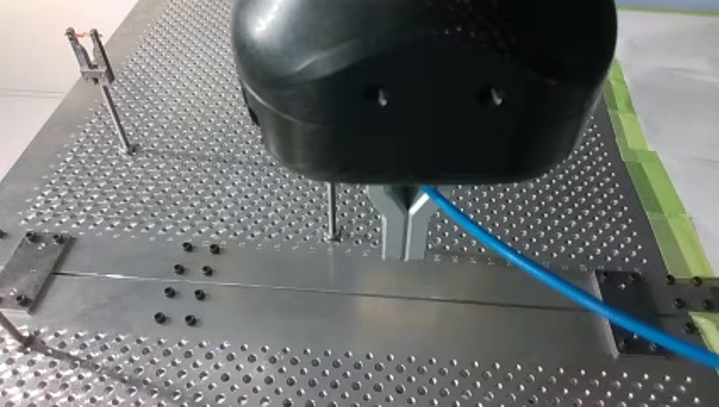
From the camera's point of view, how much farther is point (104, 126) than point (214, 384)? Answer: About 23.5 cm.
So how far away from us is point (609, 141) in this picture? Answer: About 71.5 cm.
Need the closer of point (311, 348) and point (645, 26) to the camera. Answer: Point (311, 348).
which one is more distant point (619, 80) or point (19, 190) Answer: Point (619, 80).
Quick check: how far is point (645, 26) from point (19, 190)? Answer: About 103.0 cm.
